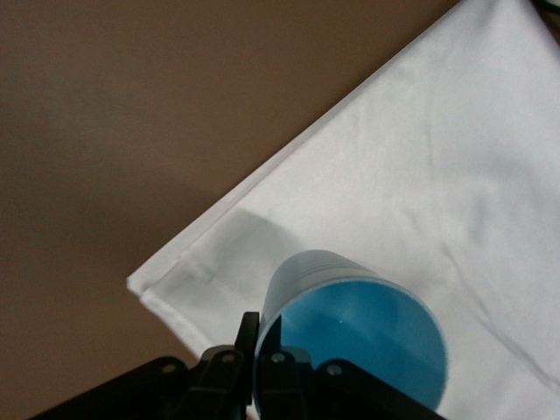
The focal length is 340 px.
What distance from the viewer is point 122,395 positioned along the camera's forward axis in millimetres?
96

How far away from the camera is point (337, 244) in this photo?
0.283 metres

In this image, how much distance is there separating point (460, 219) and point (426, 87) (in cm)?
11.6

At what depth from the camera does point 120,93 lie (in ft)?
0.838

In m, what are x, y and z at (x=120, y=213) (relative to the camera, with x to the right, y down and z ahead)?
(-0.126, -0.001, 0.262)

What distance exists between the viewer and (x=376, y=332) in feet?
0.628

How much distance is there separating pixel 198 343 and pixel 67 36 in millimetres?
254

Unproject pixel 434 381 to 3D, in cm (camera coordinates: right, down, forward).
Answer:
(6.7, 7.4, 14.9)

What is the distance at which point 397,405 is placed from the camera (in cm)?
9.3

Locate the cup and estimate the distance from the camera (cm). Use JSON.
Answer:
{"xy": [353, 337], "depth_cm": 20.0}

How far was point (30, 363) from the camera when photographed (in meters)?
0.270

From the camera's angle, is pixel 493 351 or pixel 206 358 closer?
pixel 206 358

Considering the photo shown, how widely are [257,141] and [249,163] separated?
0.018m

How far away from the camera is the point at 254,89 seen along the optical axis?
264mm

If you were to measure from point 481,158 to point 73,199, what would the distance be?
0.332 metres

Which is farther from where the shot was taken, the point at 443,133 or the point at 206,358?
the point at 443,133

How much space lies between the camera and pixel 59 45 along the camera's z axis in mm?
248

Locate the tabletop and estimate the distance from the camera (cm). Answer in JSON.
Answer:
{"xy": [132, 114], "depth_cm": 25.8}
